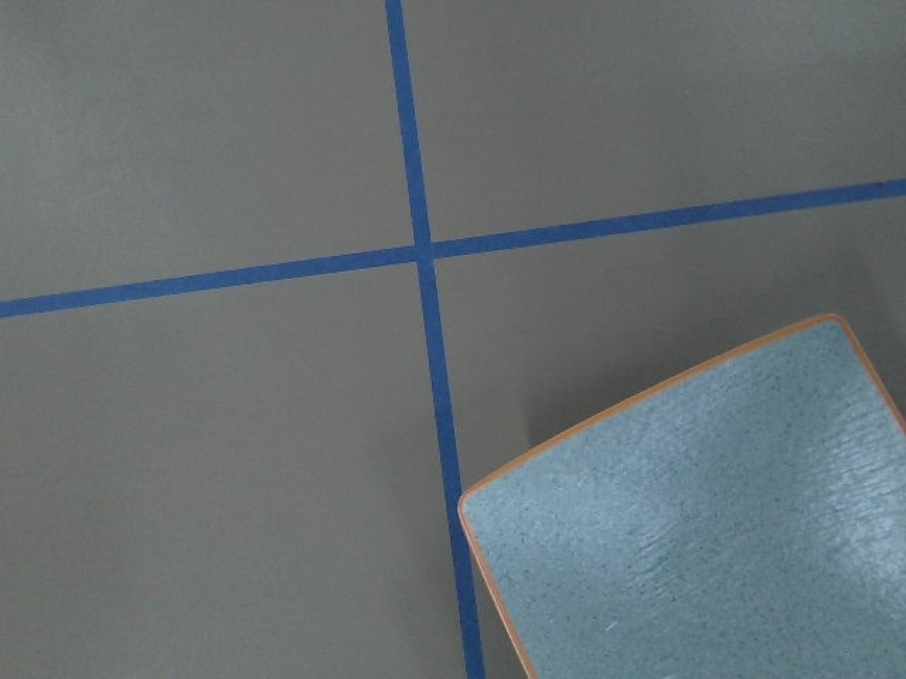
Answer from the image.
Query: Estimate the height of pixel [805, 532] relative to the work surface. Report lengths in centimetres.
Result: 5.3
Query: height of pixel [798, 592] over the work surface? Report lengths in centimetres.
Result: 5.4
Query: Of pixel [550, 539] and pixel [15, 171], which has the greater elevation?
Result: pixel [550, 539]
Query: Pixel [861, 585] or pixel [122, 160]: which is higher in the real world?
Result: pixel [861, 585]
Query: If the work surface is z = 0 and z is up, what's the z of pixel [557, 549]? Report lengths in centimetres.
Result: 5.3
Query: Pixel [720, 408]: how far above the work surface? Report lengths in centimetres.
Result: 5.8
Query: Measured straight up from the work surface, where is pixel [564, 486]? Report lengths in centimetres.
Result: 5.5
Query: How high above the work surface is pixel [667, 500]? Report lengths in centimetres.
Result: 4.9
